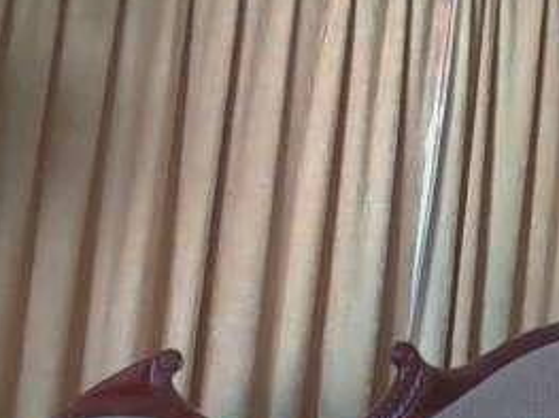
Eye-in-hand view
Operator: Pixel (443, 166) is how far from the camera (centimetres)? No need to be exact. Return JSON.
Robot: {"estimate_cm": 261}
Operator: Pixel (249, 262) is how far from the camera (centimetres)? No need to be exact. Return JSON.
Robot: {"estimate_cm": 251}
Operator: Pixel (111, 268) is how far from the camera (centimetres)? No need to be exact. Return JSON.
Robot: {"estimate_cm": 249}
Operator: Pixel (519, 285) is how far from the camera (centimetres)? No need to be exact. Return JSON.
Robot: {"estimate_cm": 266}
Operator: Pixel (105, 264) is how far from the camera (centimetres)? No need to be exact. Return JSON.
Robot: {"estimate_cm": 250}
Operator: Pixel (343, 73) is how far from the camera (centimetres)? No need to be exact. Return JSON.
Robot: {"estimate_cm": 262}
